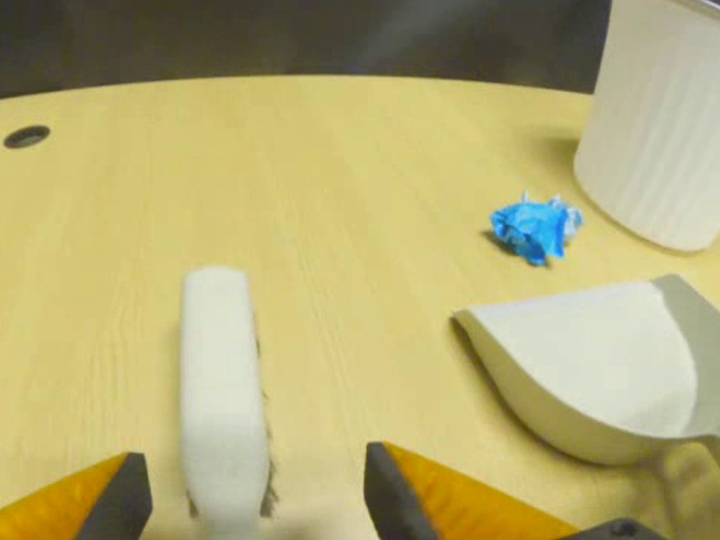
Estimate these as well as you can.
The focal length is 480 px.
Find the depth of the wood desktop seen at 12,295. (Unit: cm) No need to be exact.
28 centimeters.
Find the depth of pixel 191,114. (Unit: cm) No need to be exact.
52 centimeters.
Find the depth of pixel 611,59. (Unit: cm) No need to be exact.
42 centimeters.
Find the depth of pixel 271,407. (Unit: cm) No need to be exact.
27 centimeters.
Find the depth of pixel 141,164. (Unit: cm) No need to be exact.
43 centimeters.
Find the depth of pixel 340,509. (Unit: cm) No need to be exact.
22 centimeters.
